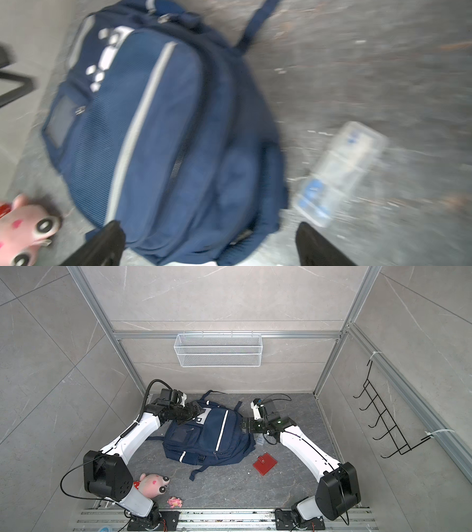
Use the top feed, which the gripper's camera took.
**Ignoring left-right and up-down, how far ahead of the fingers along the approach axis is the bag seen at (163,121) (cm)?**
Around 11.1 cm.

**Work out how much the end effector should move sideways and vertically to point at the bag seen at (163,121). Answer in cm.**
4.7 cm to the left; 0.6 cm up.

